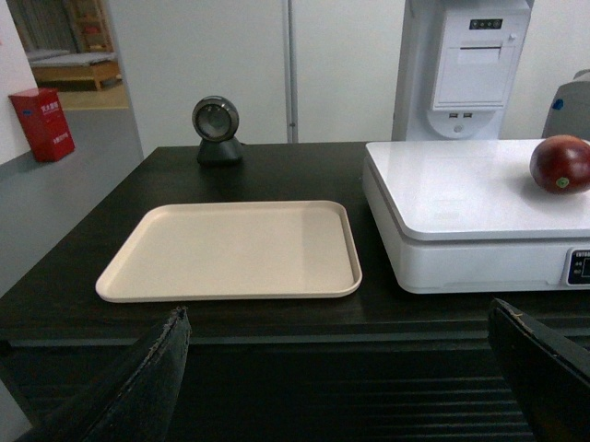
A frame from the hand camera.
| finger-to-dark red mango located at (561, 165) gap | 40 centimetres |
